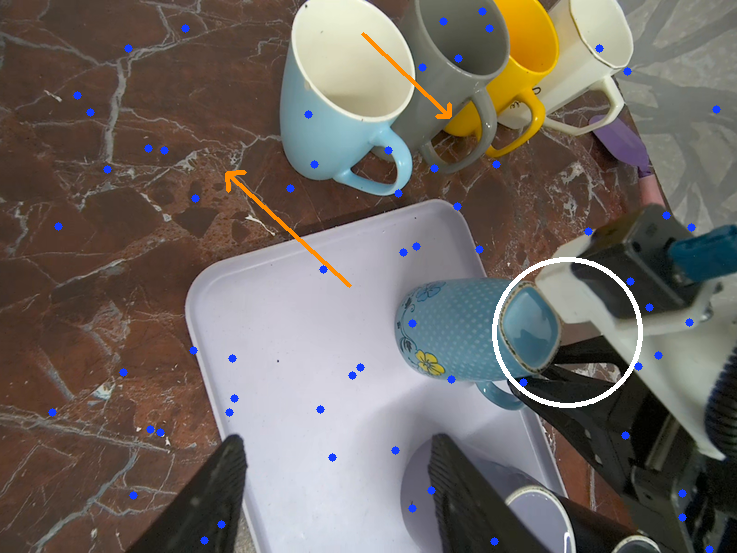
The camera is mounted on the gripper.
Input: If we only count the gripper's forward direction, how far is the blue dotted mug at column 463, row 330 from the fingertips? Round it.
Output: Around 4 inches forward.
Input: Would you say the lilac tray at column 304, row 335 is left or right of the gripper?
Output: From what I can see, left.
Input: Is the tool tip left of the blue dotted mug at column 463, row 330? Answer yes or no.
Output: Yes
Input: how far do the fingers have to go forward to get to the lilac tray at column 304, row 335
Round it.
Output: 6 inches along the approach axis.
